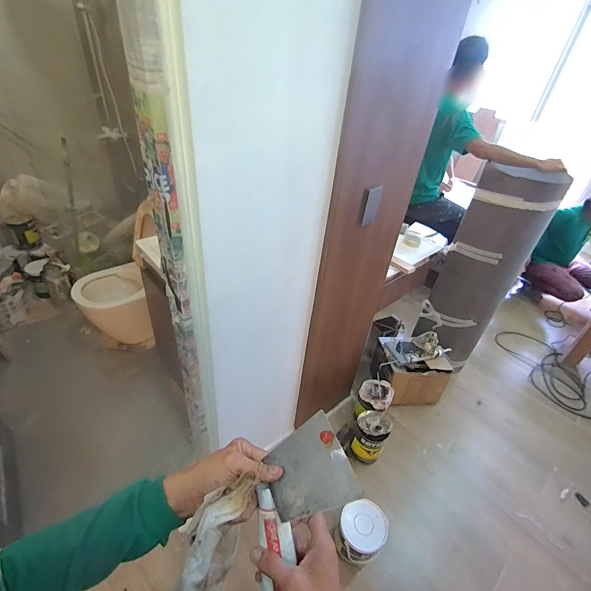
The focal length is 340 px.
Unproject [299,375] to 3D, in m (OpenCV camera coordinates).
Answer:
(0.014, 0.326, 1.384)

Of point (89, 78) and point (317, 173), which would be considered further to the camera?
point (89, 78)

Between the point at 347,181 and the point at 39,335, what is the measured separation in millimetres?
2049

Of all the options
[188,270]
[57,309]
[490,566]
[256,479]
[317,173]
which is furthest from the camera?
[57,309]

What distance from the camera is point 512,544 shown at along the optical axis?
137.5 cm

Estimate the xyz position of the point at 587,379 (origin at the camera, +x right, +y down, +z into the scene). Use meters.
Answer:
(1.774, 0.512, 2.054)

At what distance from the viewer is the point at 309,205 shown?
0.951 meters

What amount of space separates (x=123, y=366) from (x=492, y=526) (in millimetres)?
1967

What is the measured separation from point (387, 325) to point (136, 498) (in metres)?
1.796

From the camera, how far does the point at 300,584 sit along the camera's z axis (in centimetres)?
36.2

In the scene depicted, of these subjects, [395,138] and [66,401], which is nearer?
[395,138]

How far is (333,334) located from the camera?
4.485ft

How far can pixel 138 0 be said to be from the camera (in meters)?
0.495

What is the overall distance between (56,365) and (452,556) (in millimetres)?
2091

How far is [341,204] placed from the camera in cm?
98.4

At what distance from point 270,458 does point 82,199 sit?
8.861 feet

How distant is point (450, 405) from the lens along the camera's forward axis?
77.24 inches

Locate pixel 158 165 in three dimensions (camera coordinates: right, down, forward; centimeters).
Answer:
(-25.8, -24.5, 63.8)

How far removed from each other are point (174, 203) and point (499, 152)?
1.623 m

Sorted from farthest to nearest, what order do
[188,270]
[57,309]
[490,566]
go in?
[57,309], [490,566], [188,270]

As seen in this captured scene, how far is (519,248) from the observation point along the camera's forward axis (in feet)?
5.201

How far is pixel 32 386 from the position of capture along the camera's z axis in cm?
174.1

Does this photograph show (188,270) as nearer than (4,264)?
Yes
